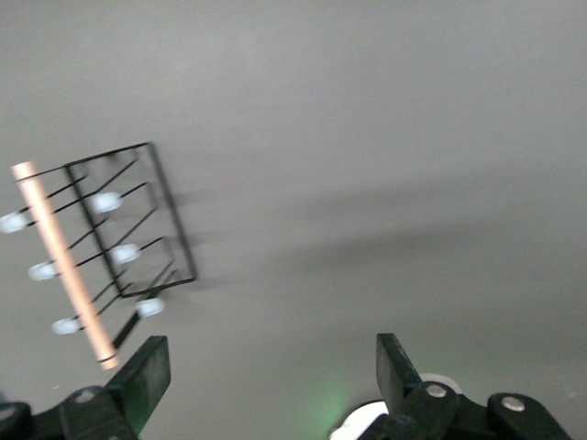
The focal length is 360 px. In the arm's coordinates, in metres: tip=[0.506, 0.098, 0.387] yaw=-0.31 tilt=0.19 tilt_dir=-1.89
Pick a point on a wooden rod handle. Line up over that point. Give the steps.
Wooden rod handle: at (31, 188)
Where the gripper would land: (289, 194)
Offset right in the picture ~ -0.255 m
Offset up in the picture ~ 0.046 m
Picture right, in the arm's axes = (cos(yaw), sin(yaw)) = (cos(-0.31), sin(-0.31)) = (0.952, -0.305)
Picture up, in the arm's axes = (-sin(yaw), cos(yaw)) = (0.305, 0.952)
Move = offset right * picture right + offset up * picture up = -0.255 * (0.952, -0.305) + 0.046 * (0.305, 0.952) = (-0.229, 0.122) m
Goal = tip + move = (0.506, 0.098) + (-0.229, 0.122) = (0.277, 0.220) m
Length of the move = sqrt((-0.229)**2 + 0.122**2) = 0.259 m
Lined up already (within 0.02 m)? 0.259 >= 0.02, so no
